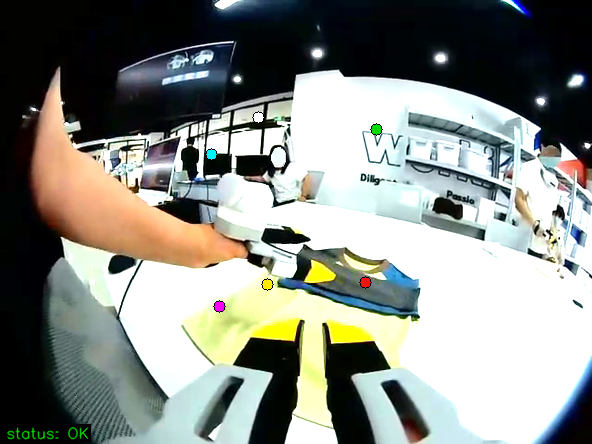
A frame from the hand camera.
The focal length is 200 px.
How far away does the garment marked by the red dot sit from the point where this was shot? 41.7 cm
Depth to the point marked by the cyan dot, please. 245.2 cm
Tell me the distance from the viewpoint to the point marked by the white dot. 348.6 cm
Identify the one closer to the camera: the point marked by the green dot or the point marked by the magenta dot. The point marked by the magenta dot
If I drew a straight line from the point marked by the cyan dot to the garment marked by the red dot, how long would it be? 283.7 cm
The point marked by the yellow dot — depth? 38.6 cm
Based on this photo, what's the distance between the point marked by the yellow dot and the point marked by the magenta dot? 11.3 cm
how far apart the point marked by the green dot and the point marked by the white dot 249.3 cm
